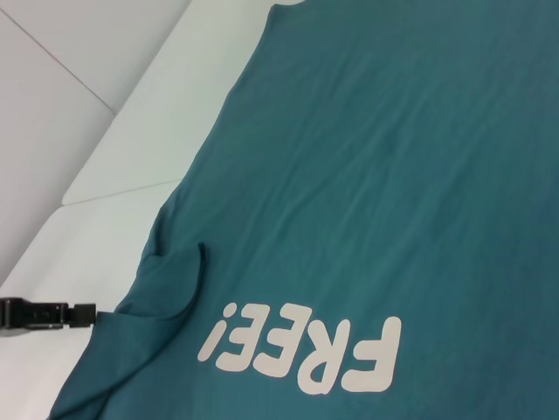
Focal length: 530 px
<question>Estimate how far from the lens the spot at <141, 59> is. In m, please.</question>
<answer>Somewhere near 1.050 meters.</answer>
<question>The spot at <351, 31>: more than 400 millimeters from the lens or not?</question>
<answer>yes</answer>
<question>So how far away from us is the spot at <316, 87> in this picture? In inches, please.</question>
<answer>Looks like 22.2 inches.</answer>
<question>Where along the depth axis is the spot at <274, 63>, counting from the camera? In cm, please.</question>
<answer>Estimated at 66.9 centimeters.</answer>
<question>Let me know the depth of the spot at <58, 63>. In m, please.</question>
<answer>The spot at <58, 63> sits about 0.938 meters away.</answer>
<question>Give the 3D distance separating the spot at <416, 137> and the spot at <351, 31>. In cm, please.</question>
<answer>Somewhere around 22.8 centimeters.</answer>
